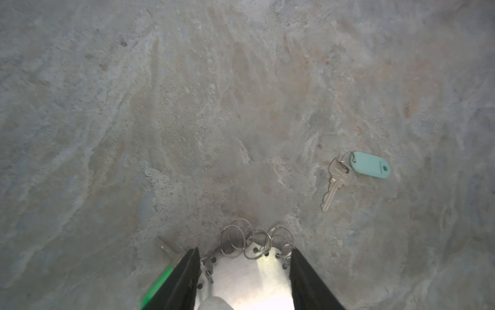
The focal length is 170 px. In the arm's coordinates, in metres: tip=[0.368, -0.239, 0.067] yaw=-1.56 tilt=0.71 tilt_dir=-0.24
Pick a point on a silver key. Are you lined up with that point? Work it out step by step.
Silver key: pixel (337, 169)
Where the gripper would land, going straight down: (231, 236)
Offset right in the picture ≈ 0.108 m
Offset up in the picture ≈ 0.055 m
Picture right, in the arm's axes = (cos(yaw), sin(yaw)) = (cos(-1.56), sin(-1.56)) = (0.011, -1.000)
Picture up, in the arm's axes = (-sin(yaw), cos(yaw)) = (1.000, 0.011)
Move = offset right × picture right + offset up × picture up = 0.108 × (0.011, -1.000) + 0.055 × (1.000, 0.011) = (0.056, -0.107) m
Goal = tip + move = (0.368, -0.239) + (0.056, -0.107) = (0.424, -0.346) m
Distance to move = √(0.056² + (-0.107)²) = 0.121 m
Lined up (within 0.02 m)? 0.121 ≥ 0.02, so no
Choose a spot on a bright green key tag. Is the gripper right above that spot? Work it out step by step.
Bright green key tag: pixel (366, 164)
Where the gripper would land, going straight down: (231, 236)
Offset right in the picture ≈ 0.141 m
Offset up in the picture ≈ 0.060 m
Picture right, in the arm's axes = (cos(yaw), sin(yaw)) = (cos(-1.56), sin(-1.56)) = (0.011, -1.000)
Picture up, in the arm's axes = (-sin(yaw), cos(yaw)) = (1.000, 0.011)
Move = offset right × picture right + offset up × picture up = 0.141 × (0.011, -1.000) + 0.060 × (1.000, 0.011) = (0.062, -0.140) m
Goal = tip + move = (0.368, -0.239) + (0.062, -0.140) = (0.430, -0.379) m
Distance to move = √(0.062² + (-0.140)²) = 0.153 m
Lined up (within 0.02 m)? 0.153 ≥ 0.02, so no
